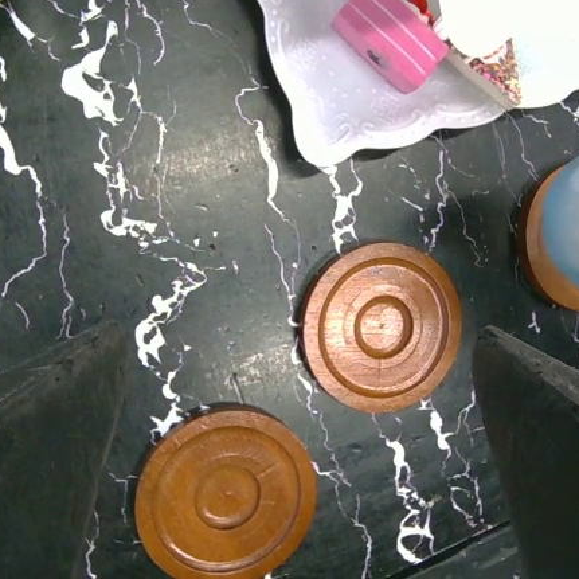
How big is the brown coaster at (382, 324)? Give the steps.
Actual size ≈ 10.8 cm
Edges: (382, 243), (382, 411)
Size in the image = 411 - 243 = 168 px
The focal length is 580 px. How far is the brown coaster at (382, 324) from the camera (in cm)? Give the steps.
Distance = focal length * actual size / size in the image = 580 * 10.8 / 168 = 37.3 cm
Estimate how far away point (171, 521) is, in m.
0.342
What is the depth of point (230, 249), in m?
0.355
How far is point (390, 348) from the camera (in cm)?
37.7
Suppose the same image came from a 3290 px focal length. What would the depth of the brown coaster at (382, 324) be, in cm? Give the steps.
Distance = focal length * actual size / size in the image = 3290 * 10.8 / 168 = 211.5 cm
